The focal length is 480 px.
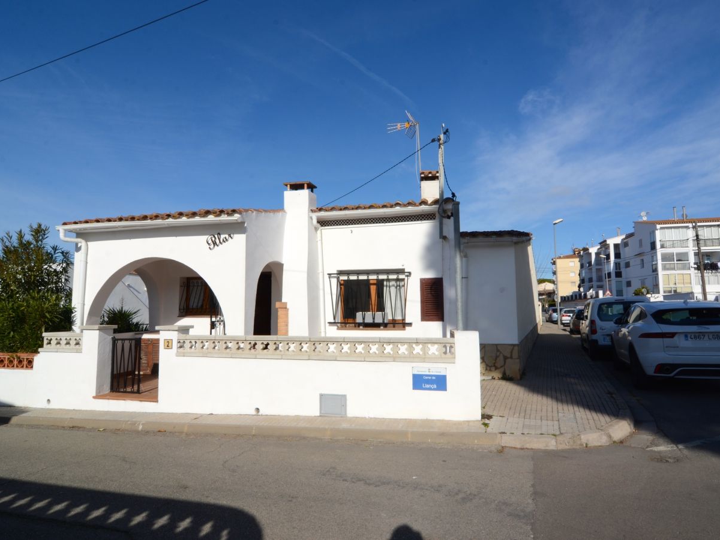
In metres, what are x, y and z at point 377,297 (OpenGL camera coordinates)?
(0.39, -0.61, -10.62)

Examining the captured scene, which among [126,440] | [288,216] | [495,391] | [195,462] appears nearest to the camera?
[195,462]

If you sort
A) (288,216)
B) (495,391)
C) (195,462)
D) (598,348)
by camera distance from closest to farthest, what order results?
(195,462) → (495,391) → (288,216) → (598,348)

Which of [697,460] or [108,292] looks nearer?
[697,460]

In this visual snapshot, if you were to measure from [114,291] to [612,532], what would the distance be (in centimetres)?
1803

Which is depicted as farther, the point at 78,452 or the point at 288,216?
the point at 288,216

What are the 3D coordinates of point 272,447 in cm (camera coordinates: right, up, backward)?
(-114, -232, -626)

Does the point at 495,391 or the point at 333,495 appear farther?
the point at 495,391

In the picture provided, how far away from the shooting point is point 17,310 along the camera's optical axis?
9251 mm

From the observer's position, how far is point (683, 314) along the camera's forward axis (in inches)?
339

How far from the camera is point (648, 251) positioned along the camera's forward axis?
59267mm

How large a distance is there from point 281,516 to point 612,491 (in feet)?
9.93

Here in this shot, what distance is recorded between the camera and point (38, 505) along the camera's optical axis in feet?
14.6

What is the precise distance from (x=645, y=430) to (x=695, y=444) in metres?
0.73

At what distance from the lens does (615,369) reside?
11.6 meters

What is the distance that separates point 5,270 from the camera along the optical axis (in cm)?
951

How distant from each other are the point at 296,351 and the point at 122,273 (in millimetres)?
4593

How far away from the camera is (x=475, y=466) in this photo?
17.4 feet

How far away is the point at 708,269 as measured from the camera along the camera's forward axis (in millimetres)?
51483

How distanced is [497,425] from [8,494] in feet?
18.9

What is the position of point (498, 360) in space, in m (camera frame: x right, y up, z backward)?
(3.03, -1.97, -10.45)

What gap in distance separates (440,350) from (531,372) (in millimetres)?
5296

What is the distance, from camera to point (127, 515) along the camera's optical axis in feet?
13.7
